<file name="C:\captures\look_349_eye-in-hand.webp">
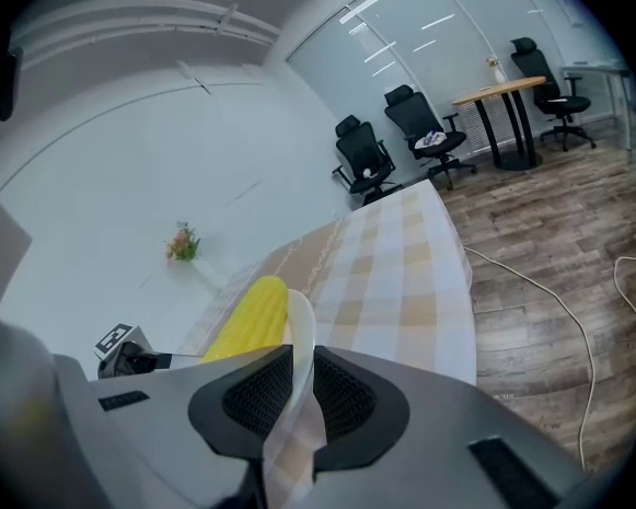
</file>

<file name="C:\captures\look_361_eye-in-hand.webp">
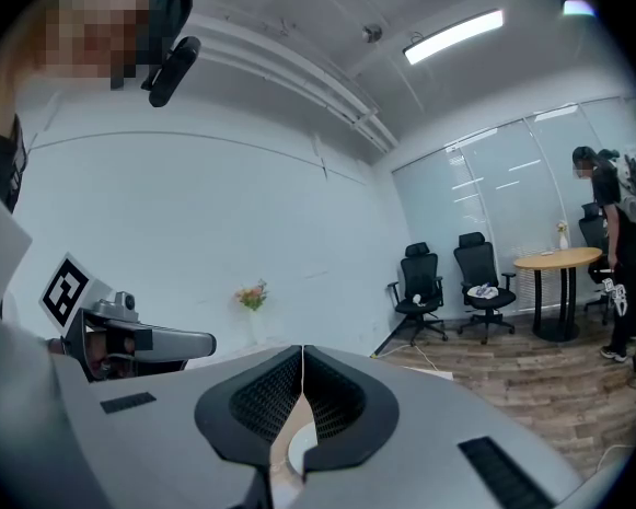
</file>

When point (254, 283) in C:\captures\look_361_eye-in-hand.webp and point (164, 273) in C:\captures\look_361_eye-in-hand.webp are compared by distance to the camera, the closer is point (164, 273) in C:\captures\look_361_eye-in-hand.webp.
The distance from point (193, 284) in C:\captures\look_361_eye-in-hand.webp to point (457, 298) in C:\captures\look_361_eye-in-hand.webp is 2799 millimetres.
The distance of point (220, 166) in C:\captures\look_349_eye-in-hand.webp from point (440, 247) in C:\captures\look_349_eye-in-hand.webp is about 1224 millimetres.
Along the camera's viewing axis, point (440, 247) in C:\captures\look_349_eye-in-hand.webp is 151 millimetres out.
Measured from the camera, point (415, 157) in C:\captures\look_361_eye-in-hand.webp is 2147 millimetres away.
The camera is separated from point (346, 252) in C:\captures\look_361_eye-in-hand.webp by 1613 millimetres.
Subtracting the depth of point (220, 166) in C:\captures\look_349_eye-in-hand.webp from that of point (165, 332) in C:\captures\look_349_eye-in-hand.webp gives -394 millimetres.
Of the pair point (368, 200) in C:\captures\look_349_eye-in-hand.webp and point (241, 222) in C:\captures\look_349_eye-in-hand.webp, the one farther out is point (368, 200) in C:\captures\look_349_eye-in-hand.webp.
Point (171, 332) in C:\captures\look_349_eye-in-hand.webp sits 545 millimetres from the camera.
